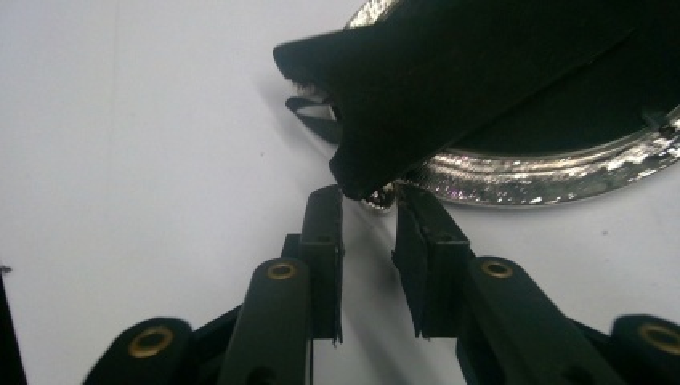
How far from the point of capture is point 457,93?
117 millimetres

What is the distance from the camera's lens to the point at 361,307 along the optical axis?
10.5cm

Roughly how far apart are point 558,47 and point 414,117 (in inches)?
2.48

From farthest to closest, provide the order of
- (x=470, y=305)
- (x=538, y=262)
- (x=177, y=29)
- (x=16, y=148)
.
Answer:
(x=177, y=29)
(x=16, y=148)
(x=538, y=262)
(x=470, y=305)

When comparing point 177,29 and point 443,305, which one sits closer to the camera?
point 443,305

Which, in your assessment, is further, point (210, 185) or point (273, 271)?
point (210, 185)

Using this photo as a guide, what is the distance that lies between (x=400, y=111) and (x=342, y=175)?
1.32 inches

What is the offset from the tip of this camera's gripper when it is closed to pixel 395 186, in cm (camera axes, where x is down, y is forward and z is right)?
(-0.8, 0.3, 1.0)

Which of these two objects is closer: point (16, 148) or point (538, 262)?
point (538, 262)

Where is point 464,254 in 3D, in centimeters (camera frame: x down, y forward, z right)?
(1.3, 7.0, 2.5)

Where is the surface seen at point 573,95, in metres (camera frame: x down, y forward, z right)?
(-0.034, 0.122, 0.083)

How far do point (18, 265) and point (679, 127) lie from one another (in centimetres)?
22.4

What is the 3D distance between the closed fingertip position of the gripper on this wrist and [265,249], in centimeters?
3.5

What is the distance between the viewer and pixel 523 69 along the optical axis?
12.1 centimetres

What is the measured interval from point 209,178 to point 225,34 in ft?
0.236

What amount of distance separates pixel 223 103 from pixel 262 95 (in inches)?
0.61

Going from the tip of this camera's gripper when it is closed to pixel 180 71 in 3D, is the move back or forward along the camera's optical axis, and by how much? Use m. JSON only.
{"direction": "forward", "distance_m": 0.034}

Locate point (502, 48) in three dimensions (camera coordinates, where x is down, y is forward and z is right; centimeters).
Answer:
(-5.2, 12.5, 5.9)

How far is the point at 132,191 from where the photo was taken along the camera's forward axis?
123mm

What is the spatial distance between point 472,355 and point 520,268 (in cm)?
1.9

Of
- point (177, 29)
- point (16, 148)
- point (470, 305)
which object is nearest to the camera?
point (470, 305)

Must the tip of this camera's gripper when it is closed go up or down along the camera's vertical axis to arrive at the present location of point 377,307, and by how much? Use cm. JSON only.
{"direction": "down", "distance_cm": 2.8}

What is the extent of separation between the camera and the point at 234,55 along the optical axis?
0.149m

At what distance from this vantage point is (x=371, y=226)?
116 millimetres

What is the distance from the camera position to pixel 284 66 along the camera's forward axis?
126 millimetres

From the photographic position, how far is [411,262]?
80mm

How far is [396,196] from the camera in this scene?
10.5 centimetres
